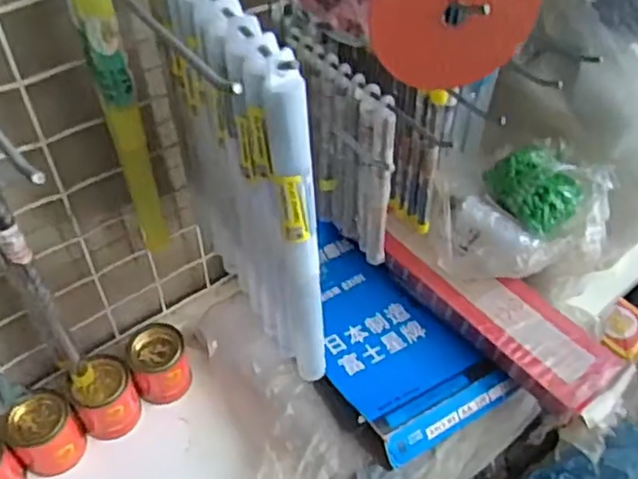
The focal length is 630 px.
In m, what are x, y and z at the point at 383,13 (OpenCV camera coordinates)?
(0.038, -0.132, 0.370)

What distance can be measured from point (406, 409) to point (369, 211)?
0.186 meters

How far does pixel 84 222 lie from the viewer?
56.7 cm

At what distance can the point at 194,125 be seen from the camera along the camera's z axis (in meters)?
0.468

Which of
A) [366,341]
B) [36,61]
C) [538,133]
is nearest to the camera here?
[36,61]

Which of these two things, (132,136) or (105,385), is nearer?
(132,136)

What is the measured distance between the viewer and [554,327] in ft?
2.056

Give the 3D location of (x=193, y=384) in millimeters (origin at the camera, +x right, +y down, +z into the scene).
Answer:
(-129, 150, 659)

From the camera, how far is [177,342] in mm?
626

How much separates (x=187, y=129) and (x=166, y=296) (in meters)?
0.261

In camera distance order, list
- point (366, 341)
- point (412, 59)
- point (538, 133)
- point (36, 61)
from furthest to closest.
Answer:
point (538, 133) > point (366, 341) > point (36, 61) > point (412, 59)

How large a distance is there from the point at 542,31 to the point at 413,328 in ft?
1.162

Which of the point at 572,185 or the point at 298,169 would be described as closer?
the point at 298,169

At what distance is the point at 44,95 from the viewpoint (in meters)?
0.469

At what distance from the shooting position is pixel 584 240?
0.640 metres

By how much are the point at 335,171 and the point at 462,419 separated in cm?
26.6

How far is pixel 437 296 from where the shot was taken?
25.43 inches

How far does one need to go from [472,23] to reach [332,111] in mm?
168

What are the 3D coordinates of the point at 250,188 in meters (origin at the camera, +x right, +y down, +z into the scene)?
(-0.043, -0.032, 0.406)

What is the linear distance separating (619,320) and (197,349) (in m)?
0.546

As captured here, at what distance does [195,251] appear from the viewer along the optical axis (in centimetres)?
67.3

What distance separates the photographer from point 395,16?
373 millimetres

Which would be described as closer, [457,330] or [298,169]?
[298,169]
